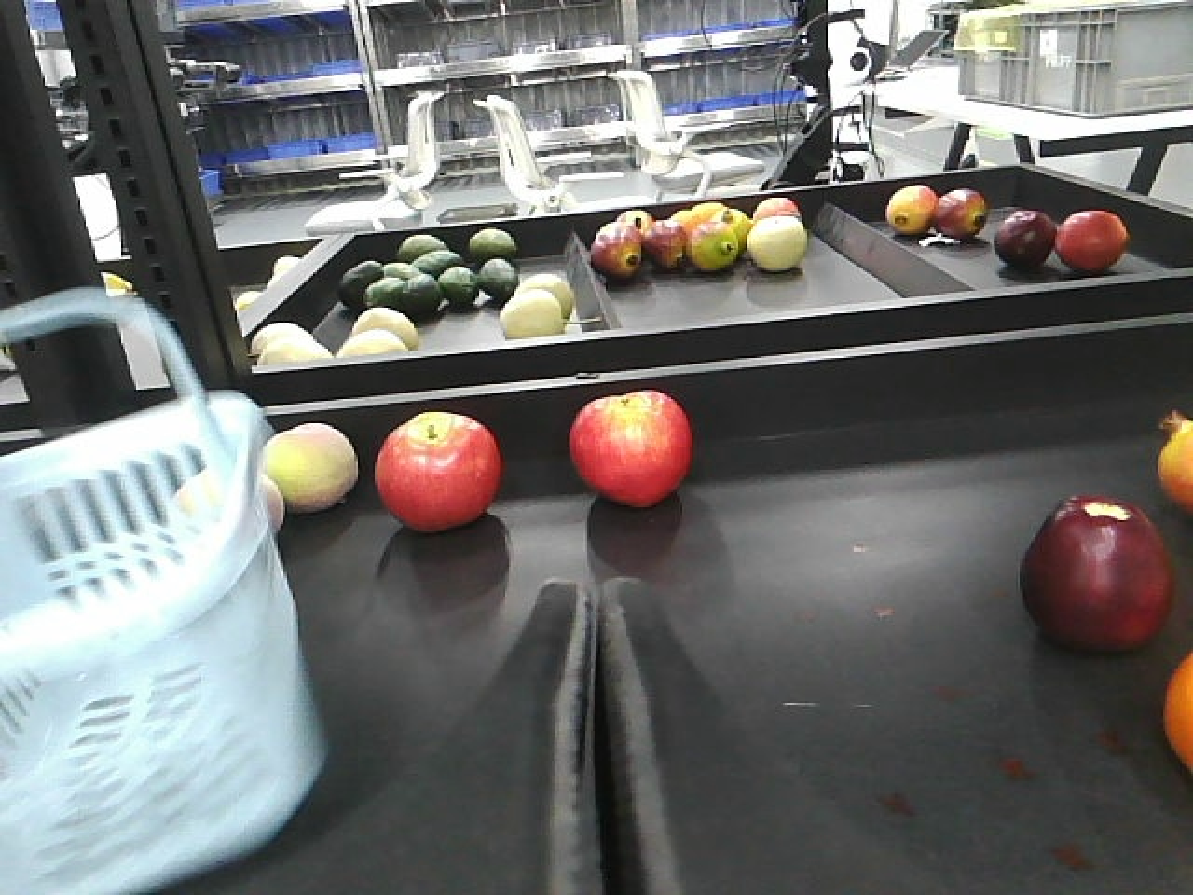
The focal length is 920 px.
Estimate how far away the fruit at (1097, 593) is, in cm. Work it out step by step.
Actual span ≈ 8.2 cm
Endpoints: (1097, 498), (1097, 649)
Span in the image = 649 - 498 = 151 px
Distance = focal length × actual span / span in the image = 920 × 8.2 / 151 = 50.0 cm
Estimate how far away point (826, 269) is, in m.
1.35
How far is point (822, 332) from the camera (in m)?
0.92
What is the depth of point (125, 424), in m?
0.58
